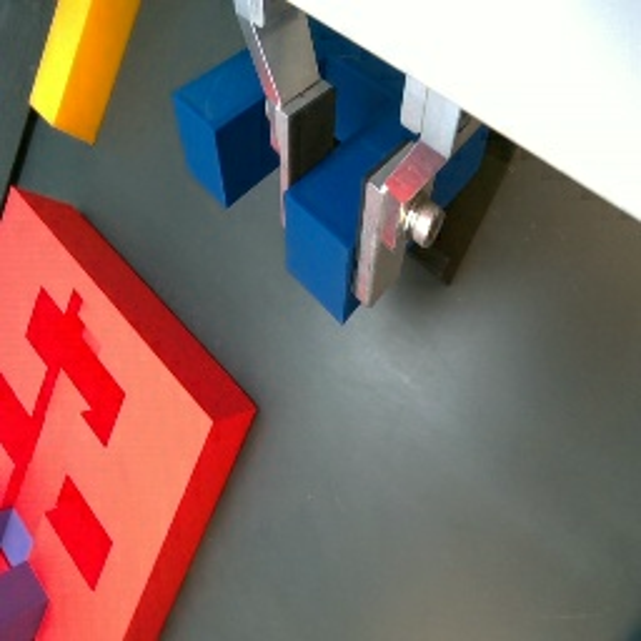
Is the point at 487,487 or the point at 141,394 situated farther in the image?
the point at 141,394

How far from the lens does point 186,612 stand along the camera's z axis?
29.6cm

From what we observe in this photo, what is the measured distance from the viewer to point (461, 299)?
0.733 feet

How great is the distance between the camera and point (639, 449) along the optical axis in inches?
7.48

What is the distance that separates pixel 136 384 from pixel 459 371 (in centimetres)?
19.7

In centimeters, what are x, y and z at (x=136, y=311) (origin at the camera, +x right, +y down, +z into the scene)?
(-12.2, -0.6, 27.0)

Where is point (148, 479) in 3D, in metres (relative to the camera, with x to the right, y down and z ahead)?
(-0.102, 0.073, 0.242)

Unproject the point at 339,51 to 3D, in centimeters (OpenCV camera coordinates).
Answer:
(1.4, -10.6, 20.3)

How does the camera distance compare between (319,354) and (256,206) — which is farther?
(256,206)

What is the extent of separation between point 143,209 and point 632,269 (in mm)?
327

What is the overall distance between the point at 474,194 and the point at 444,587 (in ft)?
0.552

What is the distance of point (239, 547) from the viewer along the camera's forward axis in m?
0.278

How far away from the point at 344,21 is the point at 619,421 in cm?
20.5

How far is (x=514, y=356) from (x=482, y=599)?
0.103 m

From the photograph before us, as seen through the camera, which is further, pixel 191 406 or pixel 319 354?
pixel 319 354

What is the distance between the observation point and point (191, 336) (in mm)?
293

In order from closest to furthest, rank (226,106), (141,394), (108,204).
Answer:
(226,106), (141,394), (108,204)

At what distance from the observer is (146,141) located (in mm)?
320

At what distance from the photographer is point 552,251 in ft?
0.676

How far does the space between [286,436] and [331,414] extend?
0.115 feet

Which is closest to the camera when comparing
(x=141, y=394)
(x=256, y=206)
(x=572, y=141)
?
(x=572, y=141)

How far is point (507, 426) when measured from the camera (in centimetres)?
21.3

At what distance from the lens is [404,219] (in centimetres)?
12.1
